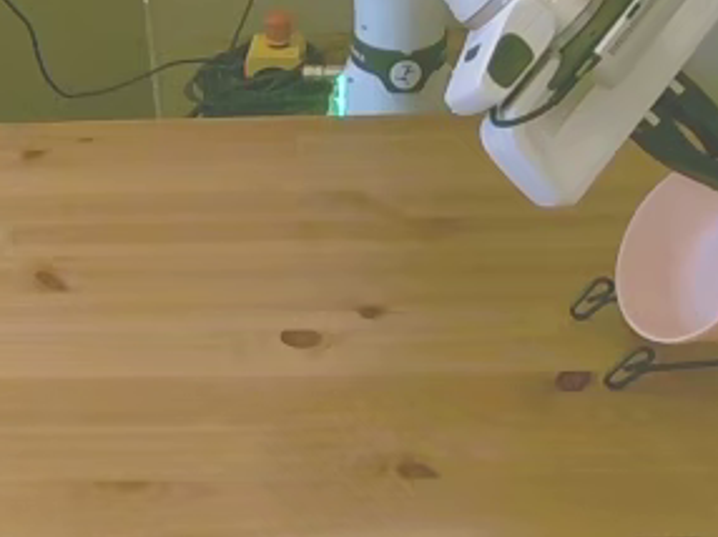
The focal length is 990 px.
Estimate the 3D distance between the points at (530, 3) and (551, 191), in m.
0.116
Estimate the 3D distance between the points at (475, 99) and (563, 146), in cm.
6.5
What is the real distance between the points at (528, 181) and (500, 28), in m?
0.097
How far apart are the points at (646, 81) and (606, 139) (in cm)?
4.6
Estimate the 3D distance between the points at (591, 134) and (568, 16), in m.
0.076
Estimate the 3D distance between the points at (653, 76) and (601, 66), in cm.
3.4
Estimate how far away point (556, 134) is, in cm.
61.8
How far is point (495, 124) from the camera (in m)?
0.615
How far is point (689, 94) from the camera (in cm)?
63.8
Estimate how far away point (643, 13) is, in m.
0.632
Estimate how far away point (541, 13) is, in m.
0.598
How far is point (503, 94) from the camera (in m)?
0.600
